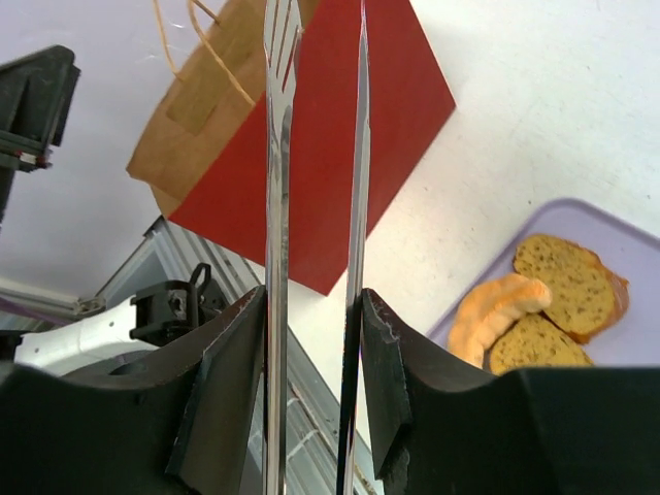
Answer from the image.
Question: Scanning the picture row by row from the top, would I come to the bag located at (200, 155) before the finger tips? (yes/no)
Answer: Yes.

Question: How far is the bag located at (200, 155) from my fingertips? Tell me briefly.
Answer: 368 millimetres in a straight line.

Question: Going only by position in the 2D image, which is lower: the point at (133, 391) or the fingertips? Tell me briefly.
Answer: The point at (133, 391) is lower in the 2D image.

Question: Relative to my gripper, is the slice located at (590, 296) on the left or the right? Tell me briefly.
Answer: Confirmed: right.

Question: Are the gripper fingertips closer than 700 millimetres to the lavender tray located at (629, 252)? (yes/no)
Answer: yes

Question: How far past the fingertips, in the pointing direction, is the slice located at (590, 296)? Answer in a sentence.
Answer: That'd be 126 millimetres.

